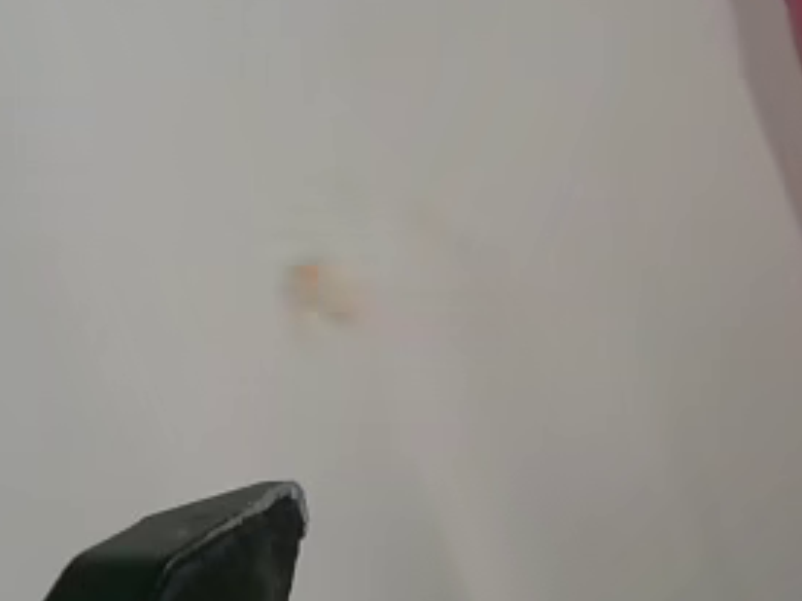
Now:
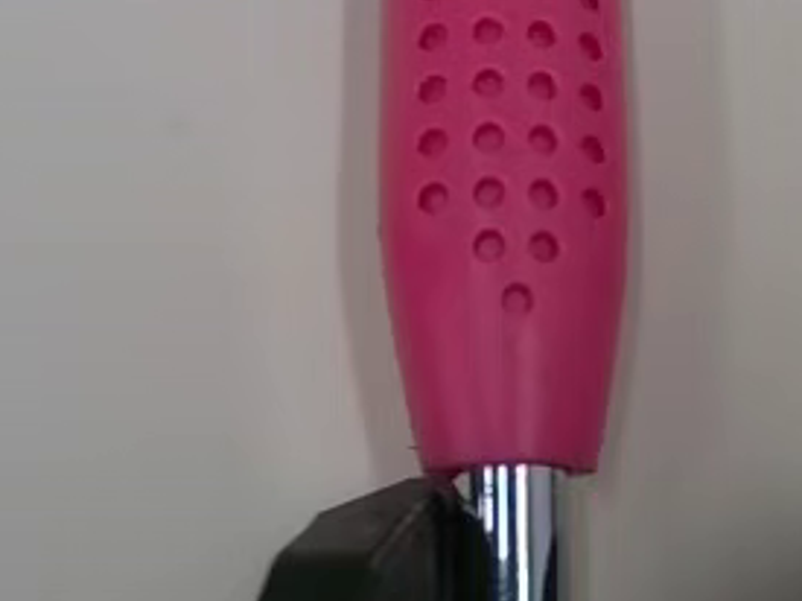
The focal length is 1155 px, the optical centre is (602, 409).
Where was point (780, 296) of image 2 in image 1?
out of view
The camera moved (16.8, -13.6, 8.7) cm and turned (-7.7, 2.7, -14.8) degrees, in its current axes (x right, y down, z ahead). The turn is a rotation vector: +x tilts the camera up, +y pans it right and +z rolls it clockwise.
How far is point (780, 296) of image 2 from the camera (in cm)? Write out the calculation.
Same point in image 1: out of view, so can't triangulate
Depth ≈ 10.8 cm
